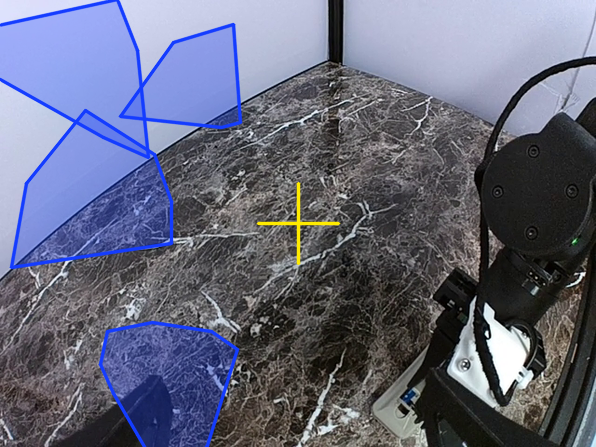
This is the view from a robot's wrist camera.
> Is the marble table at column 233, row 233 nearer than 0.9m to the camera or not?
yes
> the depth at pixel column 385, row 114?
0.588m
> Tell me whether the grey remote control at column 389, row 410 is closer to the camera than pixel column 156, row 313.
yes
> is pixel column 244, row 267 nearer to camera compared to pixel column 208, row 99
yes
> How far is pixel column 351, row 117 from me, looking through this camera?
0.582m
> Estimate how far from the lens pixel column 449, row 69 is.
0.631m
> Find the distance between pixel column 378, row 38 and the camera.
0.713m
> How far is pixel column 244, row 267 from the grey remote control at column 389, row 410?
0.233m
